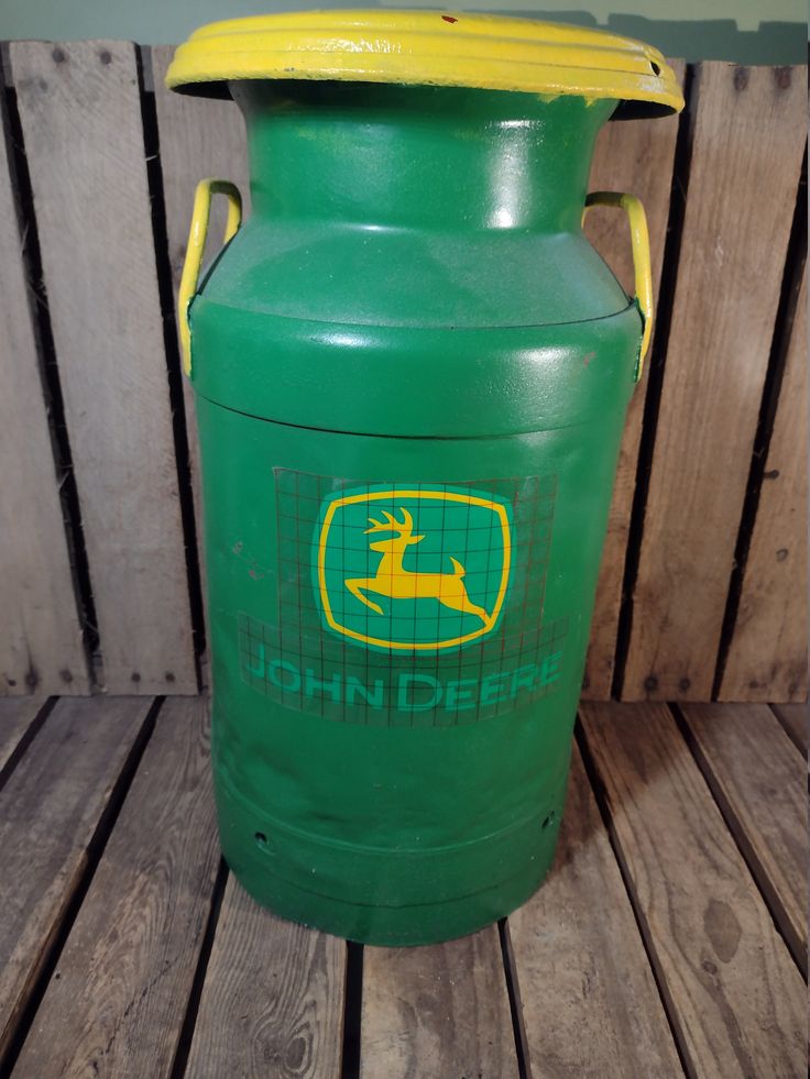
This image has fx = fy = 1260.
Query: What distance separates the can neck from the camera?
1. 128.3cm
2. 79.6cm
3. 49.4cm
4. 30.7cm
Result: 2
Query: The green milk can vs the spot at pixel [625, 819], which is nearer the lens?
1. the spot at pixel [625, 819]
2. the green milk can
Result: 2
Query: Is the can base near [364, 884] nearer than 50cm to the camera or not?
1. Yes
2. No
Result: 2
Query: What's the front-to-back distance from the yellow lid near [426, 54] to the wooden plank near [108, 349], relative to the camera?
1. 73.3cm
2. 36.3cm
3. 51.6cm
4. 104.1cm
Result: 2
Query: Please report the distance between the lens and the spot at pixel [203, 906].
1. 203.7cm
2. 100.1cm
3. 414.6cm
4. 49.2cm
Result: 2
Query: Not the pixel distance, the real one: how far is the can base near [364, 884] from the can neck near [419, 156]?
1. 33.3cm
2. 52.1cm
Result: 2
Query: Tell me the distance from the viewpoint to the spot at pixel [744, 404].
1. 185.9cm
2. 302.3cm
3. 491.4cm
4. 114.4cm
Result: 4
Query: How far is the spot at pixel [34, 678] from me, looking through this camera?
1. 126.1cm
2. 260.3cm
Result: 1
